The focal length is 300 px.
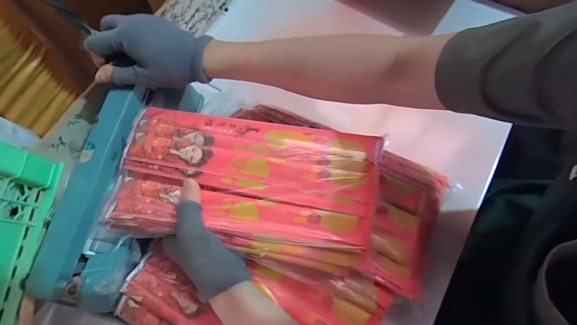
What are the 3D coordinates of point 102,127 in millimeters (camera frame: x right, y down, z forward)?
(-203, -38, 330)

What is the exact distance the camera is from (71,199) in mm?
314

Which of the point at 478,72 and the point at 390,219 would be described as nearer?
the point at 478,72

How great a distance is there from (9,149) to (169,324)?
0.761 feet

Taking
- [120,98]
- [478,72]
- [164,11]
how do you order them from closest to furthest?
[478,72] → [120,98] → [164,11]

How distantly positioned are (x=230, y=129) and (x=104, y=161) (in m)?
0.140

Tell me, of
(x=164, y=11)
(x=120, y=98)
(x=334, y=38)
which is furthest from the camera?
(x=164, y=11)

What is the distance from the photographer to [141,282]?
13.51 inches

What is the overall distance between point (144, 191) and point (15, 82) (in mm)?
628

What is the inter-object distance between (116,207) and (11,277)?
0.110m

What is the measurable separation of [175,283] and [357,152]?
0.252 metres

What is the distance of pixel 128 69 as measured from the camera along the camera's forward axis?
1.068ft

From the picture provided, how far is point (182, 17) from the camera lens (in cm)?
45.6

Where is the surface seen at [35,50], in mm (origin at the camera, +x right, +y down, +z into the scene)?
(-587, -259, 700)

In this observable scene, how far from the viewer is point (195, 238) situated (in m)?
0.288

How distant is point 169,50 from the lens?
0.327 m

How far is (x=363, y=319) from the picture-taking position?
320mm

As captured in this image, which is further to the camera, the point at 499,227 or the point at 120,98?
the point at 499,227

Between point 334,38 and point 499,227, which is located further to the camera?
point 499,227

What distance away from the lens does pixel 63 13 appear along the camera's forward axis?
0.448 m

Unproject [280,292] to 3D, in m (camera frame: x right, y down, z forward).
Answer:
(-0.009, 0.144, 0.337)

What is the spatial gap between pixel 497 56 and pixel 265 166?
0.220 meters

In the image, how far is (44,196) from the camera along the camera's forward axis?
0.318 m
